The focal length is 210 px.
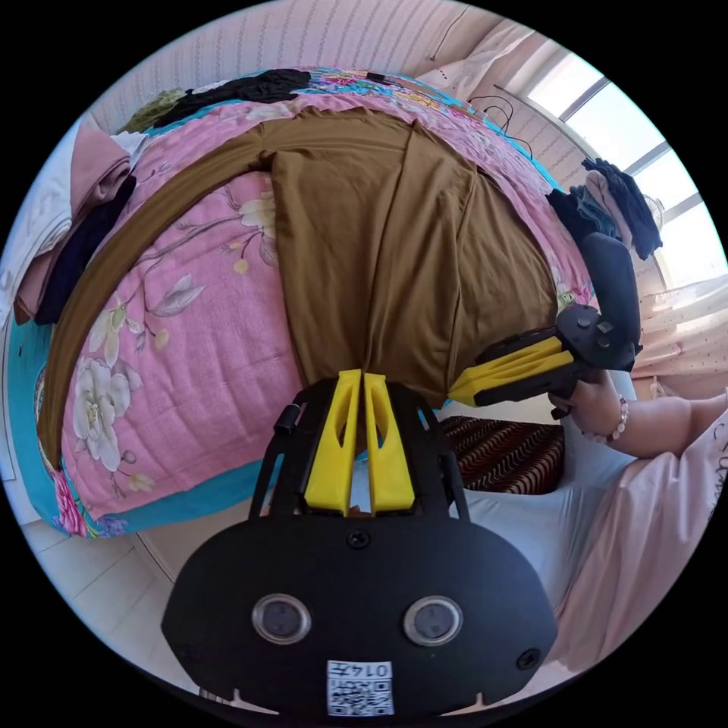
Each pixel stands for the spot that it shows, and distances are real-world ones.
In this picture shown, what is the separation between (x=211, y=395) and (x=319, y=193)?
264 millimetres

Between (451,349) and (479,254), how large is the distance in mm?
163

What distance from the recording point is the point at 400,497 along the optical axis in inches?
2.41

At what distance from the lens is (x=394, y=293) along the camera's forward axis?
22.0cm

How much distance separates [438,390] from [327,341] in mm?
141

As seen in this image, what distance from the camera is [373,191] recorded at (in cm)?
22.6

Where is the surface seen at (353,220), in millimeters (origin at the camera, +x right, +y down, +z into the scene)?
(-16, -180, 216)

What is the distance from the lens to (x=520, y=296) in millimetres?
280

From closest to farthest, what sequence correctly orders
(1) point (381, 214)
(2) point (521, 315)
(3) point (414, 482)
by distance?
(3) point (414, 482)
(1) point (381, 214)
(2) point (521, 315)

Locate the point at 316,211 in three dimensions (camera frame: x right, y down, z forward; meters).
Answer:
(-0.060, -0.191, 0.207)

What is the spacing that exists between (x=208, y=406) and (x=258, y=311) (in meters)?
0.102

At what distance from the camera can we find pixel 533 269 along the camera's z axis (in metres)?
0.297

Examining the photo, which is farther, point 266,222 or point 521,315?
point 521,315

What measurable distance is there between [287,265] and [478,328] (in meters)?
0.247

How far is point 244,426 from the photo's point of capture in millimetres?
177

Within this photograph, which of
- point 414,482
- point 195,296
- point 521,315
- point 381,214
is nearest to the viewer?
point 414,482

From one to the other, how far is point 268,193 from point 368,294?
7.52 inches

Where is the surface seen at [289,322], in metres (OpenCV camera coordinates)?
(-0.075, -0.047, 0.192)

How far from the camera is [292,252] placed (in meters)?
0.190

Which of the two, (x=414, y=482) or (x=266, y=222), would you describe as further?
(x=266, y=222)

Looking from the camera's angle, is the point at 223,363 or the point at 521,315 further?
the point at 521,315

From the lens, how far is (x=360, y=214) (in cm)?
21.8

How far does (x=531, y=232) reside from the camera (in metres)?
0.307
